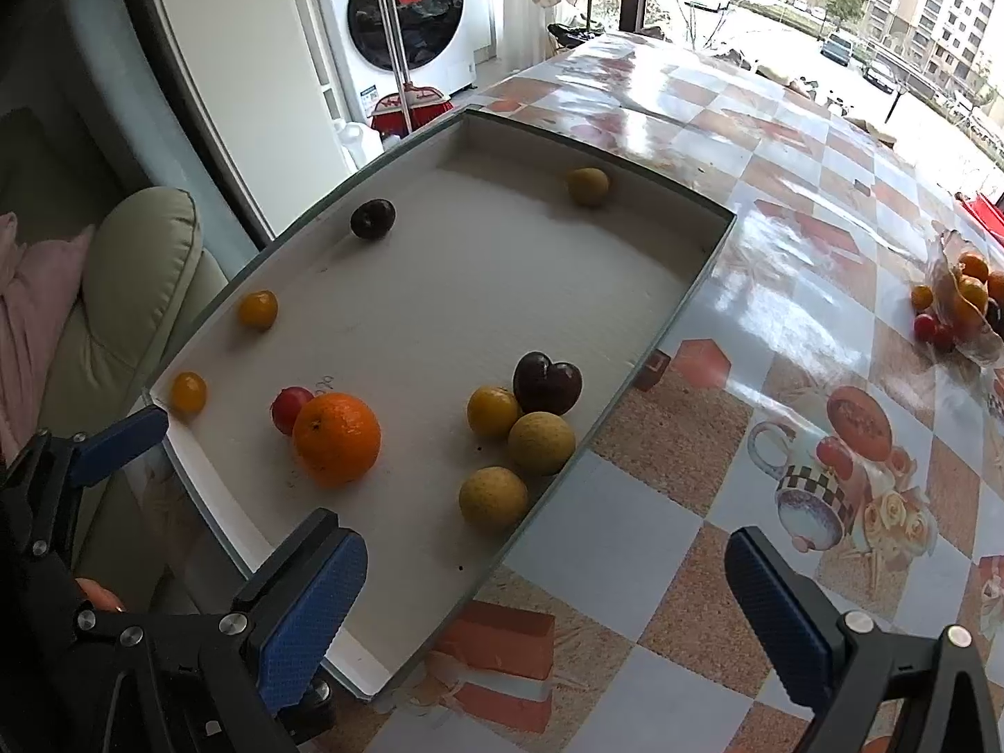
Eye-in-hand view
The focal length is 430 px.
### To pick up the yellowish round fruit at (x=541, y=442), how wide is it across?
approximately 2.4 cm

### What depth does the camera see the yellowish round fruit at (x=541, y=442) at?
approximately 16.1 cm

### Report the point-to-point distance between the white tray at (x=487, y=270) and the yellowish round fruit at (x=541, y=442).
approximately 11.3 cm

